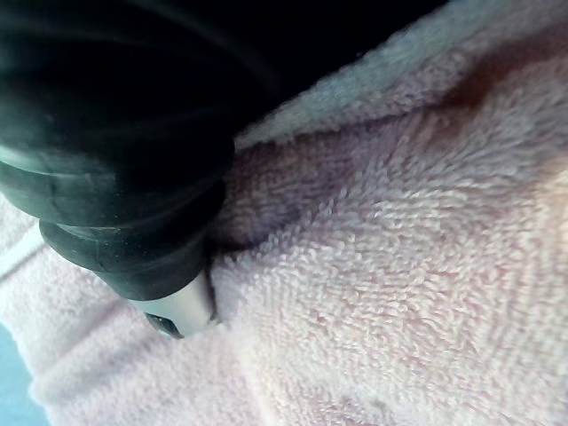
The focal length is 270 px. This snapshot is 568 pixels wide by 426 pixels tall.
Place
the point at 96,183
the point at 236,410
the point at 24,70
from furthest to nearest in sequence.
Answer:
1. the point at 236,410
2. the point at 96,183
3. the point at 24,70

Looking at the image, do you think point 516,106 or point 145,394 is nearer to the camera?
point 516,106

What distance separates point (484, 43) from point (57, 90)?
9.9 centimetres

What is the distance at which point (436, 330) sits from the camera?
0.063 meters

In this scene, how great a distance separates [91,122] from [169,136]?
0.016 meters

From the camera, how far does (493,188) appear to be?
0.067 meters

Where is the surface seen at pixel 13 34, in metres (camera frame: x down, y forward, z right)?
(-0.022, 0.031, -0.031)

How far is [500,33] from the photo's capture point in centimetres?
7.2

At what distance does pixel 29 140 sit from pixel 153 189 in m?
0.024

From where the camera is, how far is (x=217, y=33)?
3.8 cm

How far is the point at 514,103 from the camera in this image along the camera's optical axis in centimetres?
7.4

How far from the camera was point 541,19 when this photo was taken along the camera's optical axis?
0.071m

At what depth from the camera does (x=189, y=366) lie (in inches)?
4.05

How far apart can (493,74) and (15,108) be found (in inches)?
4.18

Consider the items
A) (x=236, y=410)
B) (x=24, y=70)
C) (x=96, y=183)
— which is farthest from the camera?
(x=236, y=410)

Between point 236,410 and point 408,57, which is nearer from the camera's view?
point 408,57

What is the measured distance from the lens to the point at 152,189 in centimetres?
6.2

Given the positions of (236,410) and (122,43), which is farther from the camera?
(236,410)

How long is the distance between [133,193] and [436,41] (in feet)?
0.281

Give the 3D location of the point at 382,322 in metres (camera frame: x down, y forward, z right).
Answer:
(0.025, 0.066, 0.026)

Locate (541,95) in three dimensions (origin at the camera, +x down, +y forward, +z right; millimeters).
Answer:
(-35, 73, 74)

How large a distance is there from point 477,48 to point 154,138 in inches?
3.49

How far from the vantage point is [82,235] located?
0.061 m
